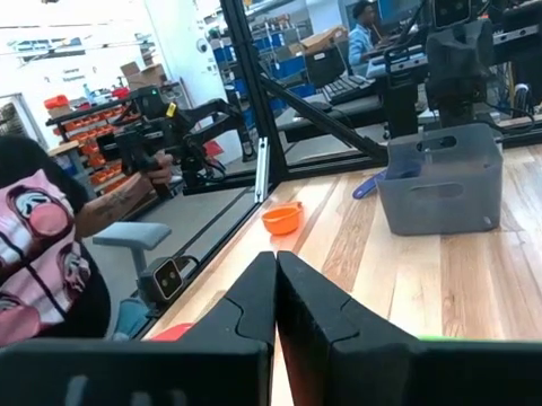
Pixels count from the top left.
comparing the orange bowl at (x=280, y=218) and the dark grey basket at (x=442, y=186), the one that's actually smaller is the orange bowl.
Shifting the orange bowl at (x=280, y=218) onto where the dark grey basket at (x=442, y=186) is means going, along the camera's axes, 172 mm to the right, 43 mm up and 145 mm back.
